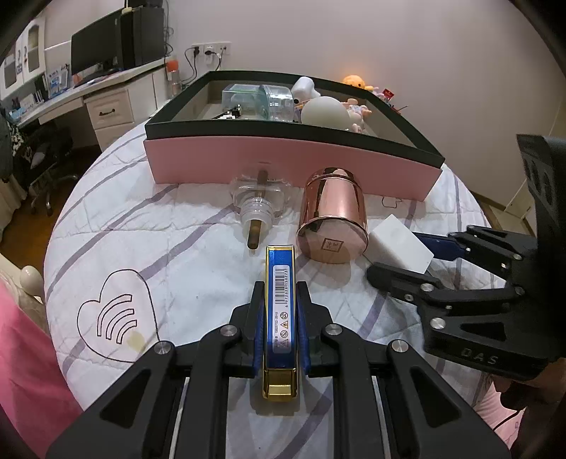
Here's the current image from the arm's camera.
[request] Measure longest side of the copper canister.
[reply] It comes to about 6.7 centimeters.
[request] Looking at this photo, what's the depth of the white charger block?
[reply] I'd estimate 13.5 centimeters.
[request] Could a parallel gripper set to 2 centimeters close around the copper canister? True or false?
[reply] false
[request] depth from camera for the copper canister
[reply] I'd estimate 12.2 centimeters.
